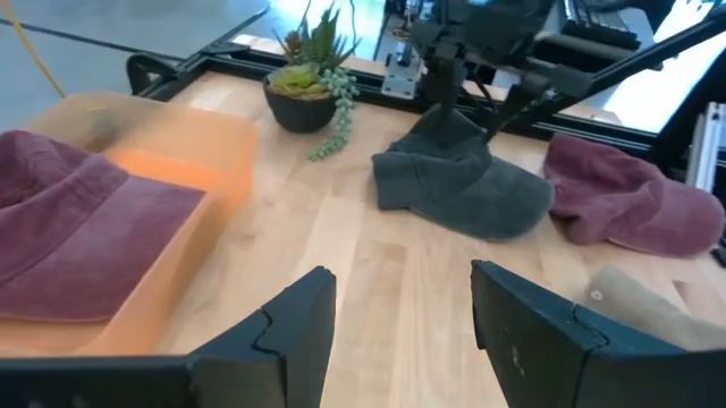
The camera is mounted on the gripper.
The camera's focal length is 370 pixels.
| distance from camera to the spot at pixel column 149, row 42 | 2637 mm |
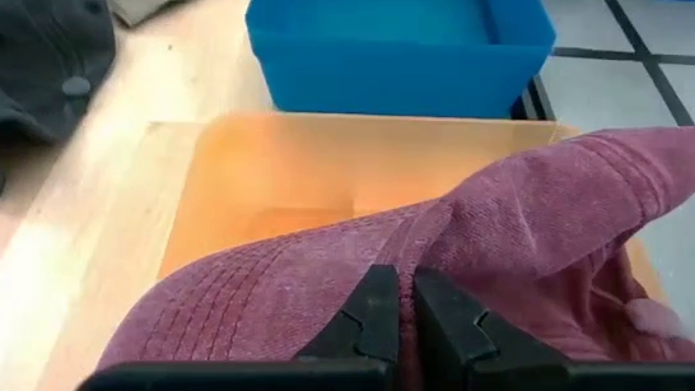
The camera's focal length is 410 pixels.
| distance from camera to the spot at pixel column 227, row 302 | 106 mm |
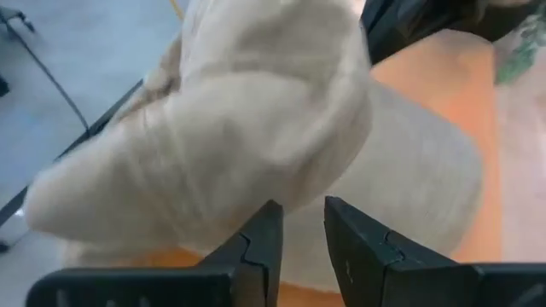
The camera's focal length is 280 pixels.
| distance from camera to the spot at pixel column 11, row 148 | 1412 mm |
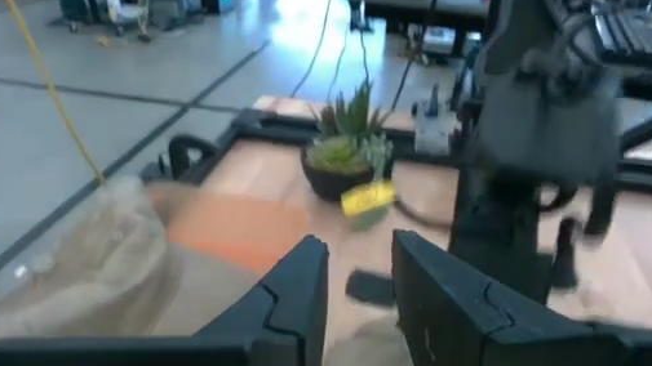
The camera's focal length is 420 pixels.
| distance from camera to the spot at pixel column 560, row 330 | 58 mm |
